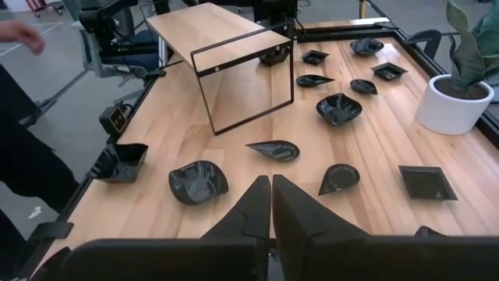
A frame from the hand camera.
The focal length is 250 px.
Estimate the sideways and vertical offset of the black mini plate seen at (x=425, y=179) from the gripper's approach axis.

Right: 26.0 cm, then down: 13.2 cm

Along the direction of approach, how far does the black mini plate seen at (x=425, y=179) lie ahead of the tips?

24.3 cm

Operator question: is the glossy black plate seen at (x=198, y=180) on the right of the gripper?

Nope

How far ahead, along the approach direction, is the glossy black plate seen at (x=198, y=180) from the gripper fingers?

26.1 cm

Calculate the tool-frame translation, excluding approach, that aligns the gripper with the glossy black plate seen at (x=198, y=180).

Left: 9.0 cm, then down: 14.3 cm

